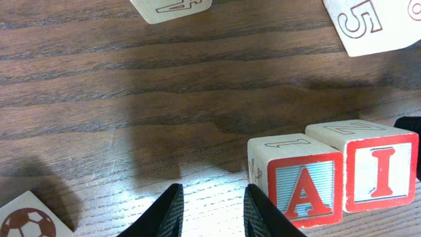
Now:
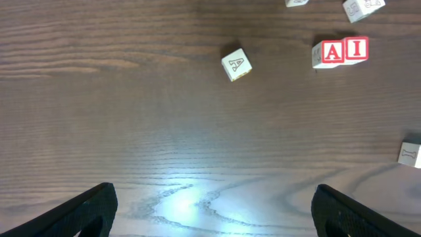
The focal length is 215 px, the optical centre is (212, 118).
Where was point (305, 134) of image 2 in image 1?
out of view
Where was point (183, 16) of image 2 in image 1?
out of view
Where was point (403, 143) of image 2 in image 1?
out of view
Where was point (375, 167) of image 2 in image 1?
out of view
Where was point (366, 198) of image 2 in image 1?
out of view
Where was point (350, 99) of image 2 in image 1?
out of view
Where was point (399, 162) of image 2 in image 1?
out of view
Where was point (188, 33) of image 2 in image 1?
out of view
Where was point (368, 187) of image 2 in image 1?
out of view
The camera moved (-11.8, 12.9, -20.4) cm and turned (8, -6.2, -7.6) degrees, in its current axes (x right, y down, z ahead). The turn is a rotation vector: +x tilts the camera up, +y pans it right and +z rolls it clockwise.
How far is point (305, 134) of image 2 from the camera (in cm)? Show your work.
In image 1: out of view, so can't triangulate
Depth ≈ 30.8 cm
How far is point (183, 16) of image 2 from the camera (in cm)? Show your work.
In image 1: out of view, so can't triangulate
Depth ≈ 31.0 cm
